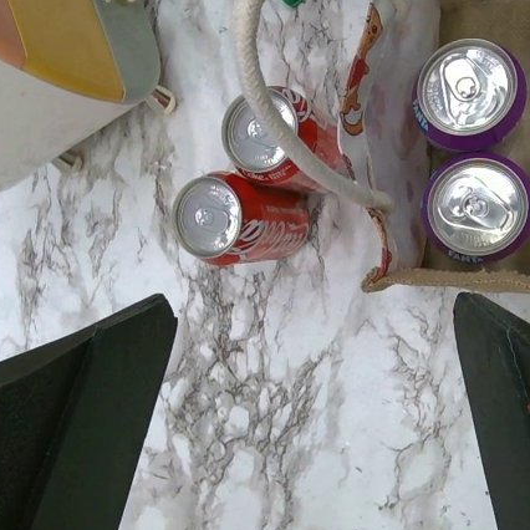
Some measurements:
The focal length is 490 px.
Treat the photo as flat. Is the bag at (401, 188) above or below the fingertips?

above

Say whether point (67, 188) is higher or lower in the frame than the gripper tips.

higher

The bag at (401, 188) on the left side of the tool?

no

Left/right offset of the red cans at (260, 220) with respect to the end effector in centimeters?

left by 4.2 centimetres

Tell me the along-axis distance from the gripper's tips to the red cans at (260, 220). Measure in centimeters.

about 14.0 centimetres

